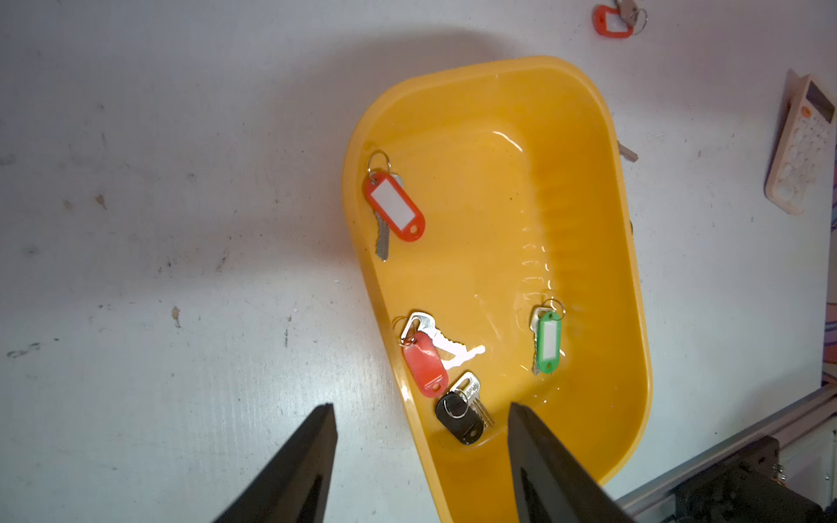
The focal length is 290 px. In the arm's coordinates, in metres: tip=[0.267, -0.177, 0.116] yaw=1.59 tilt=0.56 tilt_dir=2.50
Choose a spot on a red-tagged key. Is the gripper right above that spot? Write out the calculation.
Red-tagged key: at (423, 361)
Going straight down, the gripper lands at: (363, 334)
Error right in the image ≈ 0.040 m
Error up in the image ≈ -0.021 m
Image right, in the arm's axes = (cos(yaw), sin(yaw)) = (cos(1.59), sin(1.59)) = (-0.019, 1.000)
Image up, in the arm's axes = (-sin(yaw), cos(yaw)) = (-1.000, -0.019)
Move = error right × image right + error up × image up = 0.040 × (-0.019, 1.000) + (-0.021) × (-1.000, -0.019) = (0.020, 0.040) m
Goal = tip + move = (0.267, -0.177) + (0.020, 0.040) = (0.287, -0.137) m
Length of the move = √(0.020² + 0.040²) = 0.045 m
Lined up (within 0.02 m)? 0.045 ≥ 0.02, so no
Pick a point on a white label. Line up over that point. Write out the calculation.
White label: at (393, 206)
Going straight down, the gripper lands at: (363, 334)
Error right in the image ≈ 0.018 m
Error up in the image ≈ 0.078 m
Image right, in the arm's axes = (cos(yaw), sin(yaw)) = (cos(1.59), sin(1.59)) = (-0.019, 1.000)
Image up, in the arm's axes = (-sin(yaw), cos(yaw)) = (-1.000, -0.019)
Move = error right × image right + error up × image up = 0.018 × (-0.019, 1.000) + 0.078 × (-1.000, -0.019) = (-0.078, 0.017) m
Goal = tip + move = (0.267, -0.177) + (-0.078, 0.017) = (0.189, -0.160) m
Length of the move = √((-0.078)² + 0.017²) = 0.080 m
Lined up before moving (within 0.02 m)? 0.080 ≥ 0.02, so no
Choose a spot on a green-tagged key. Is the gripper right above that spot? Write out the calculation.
Green-tagged key: at (547, 342)
Going straight down, the gripper lands at: (363, 334)
Error right in the image ≈ 0.149 m
Error up in the image ≈ -0.021 m
Image right, in the arm's axes = (cos(yaw), sin(yaw)) = (cos(1.59), sin(1.59)) = (-0.019, 1.000)
Image up, in the arm's axes = (-sin(yaw), cos(yaw)) = (-1.000, -0.019)
Move = error right × image right + error up × image up = 0.149 × (-0.019, 1.000) + (-0.021) × (-1.000, -0.019) = (0.018, 0.149) m
Goal = tip + move = (0.267, -0.177) + (0.018, 0.149) = (0.285, -0.028) m
Length of the move = √(0.018² + 0.149²) = 0.150 m
Lined up (within 0.02 m)? 0.150 ≥ 0.02, so no
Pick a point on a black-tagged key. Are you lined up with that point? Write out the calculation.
Black-tagged key: at (457, 419)
Going straight down, the gripper lands at: (363, 334)
Error right in the image ≈ 0.067 m
Error up in the image ≈ -0.065 m
Image right, in the arm's axes = (cos(yaw), sin(yaw)) = (cos(1.59), sin(1.59)) = (-0.019, 1.000)
Image up, in the arm's axes = (-sin(yaw), cos(yaw)) = (-1.000, -0.019)
Move = error right × image right + error up × image up = 0.067 × (-0.019, 1.000) + (-0.065) × (-1.000, -0.019) = (0.064, 0.068) m
Goal = tip + move = (0.267, -0.177) + (0.064, 0.068) = (0.331, -0.109) m
Length of the move = √(0.064² + 0.068²) = 0.093 m
Lined up (within 0.02 m)? 0.093 ≥ 0.02, so no
